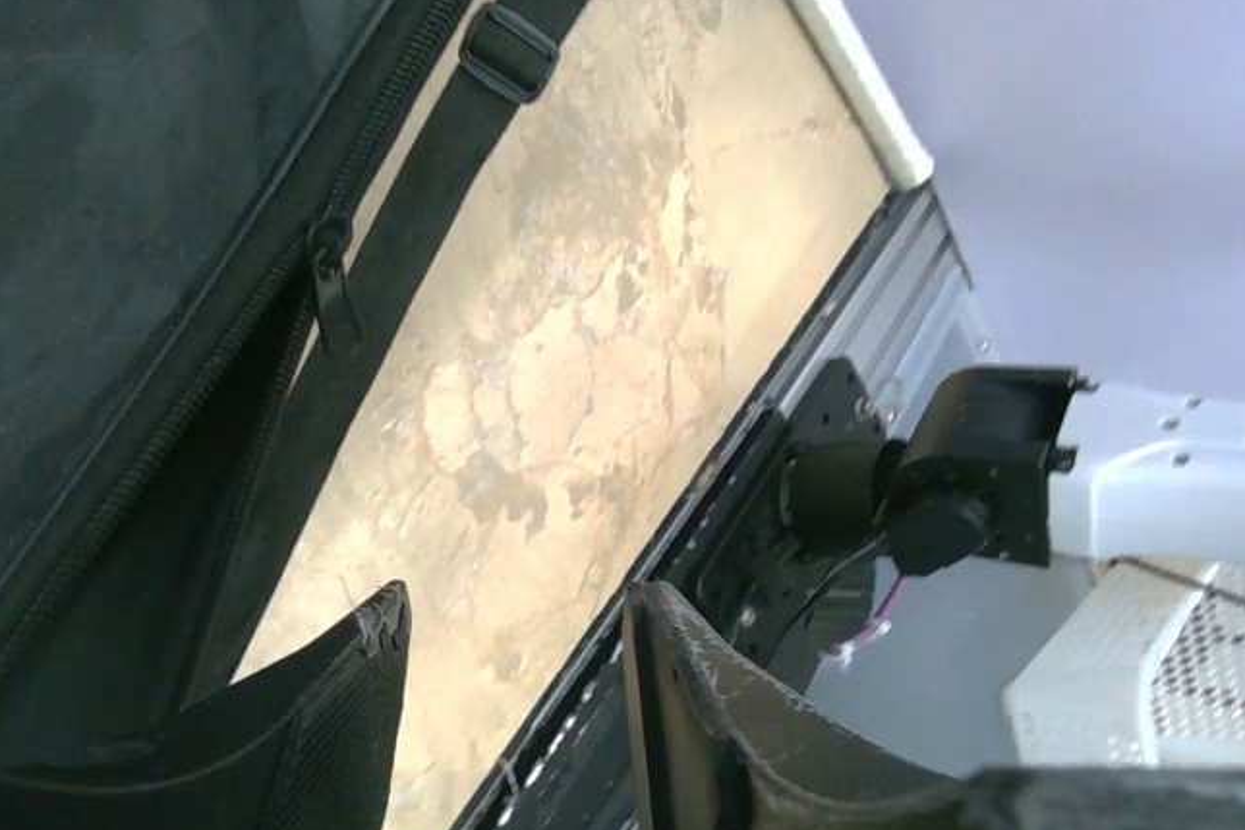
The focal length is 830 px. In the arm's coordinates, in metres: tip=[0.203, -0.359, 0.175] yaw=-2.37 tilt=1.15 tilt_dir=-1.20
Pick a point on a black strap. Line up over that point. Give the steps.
Black strap: pixel (517, 31)
Where the gripper would land: (224, 601)
Offset right in the picture ≈ 0.017 m
Offset up in the picture ≈ 0.140 m
Picture right, in the arm's axes = (cos(yaw), sin(yaw)) = (cos(-2.37), sin(-2.37)) = (-0.717, -0.697)
Picture up, in the arm's axes = (-sin(yaw), cos(yaw)) = (0.697, -0.717)
Move = offset right * picture right + offset up * picture up = 0.017 * (-0.717, -0.697) + 0.140 * (0.697, -0.717) = (0.085, -0.112) m
Target = tip + move = (0.203, -0.359) + (0.085, -0.112) = (0.288, -0.471) m
Distance to move = sqrt(0.085^2 + (-0.112)^2) = 0.141 m
Lined up before moving (within 0.02 m)? 0.141 >= 0.02, so no
